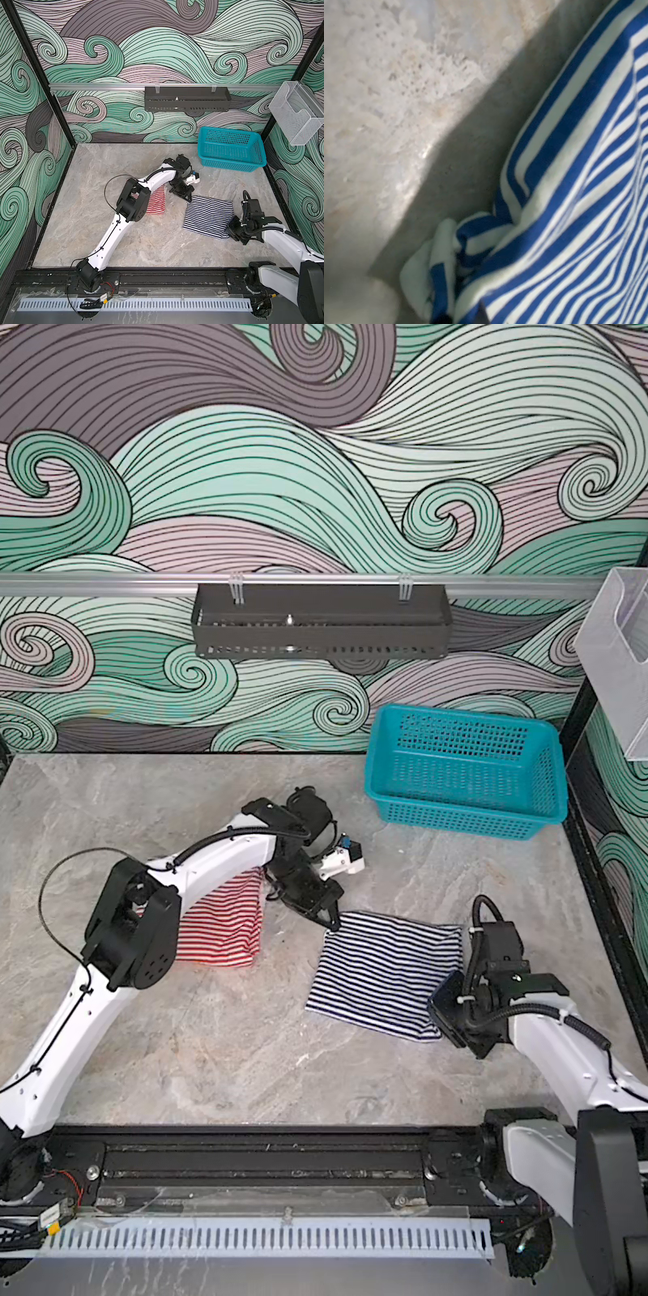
Query: Point (564, 205) vs the striped cloth at (621, 166): is the first one nearer the camera?
1: Yes
2: No
Result: 1
Query: Distance of point (544, 159) from the lens?
1: 342 mm
2: 90 mm
3: 175 mm
Result: 2
Query: In this photo, does point (358, 48) lie less than 32 mm from the point the shot was taken from?
1: Yes
2: No
Result: 2
Query: Tell me which of point (616, 201) and point (528, 223) is more distant from the lens.
1: point (616, 201)
2: point (528, 223)
Result: 1
Query: What's the depth of point (450, 208) in this frame?
1: 90 mm
2: 175 mm
Result: 1
Query: I'd like to know the distance between point (564, 205) and the striped cloth at (621, 166).
1: 25 mm
2: 52 mm
3: 220 mm
4: 107 mm
Result: 2
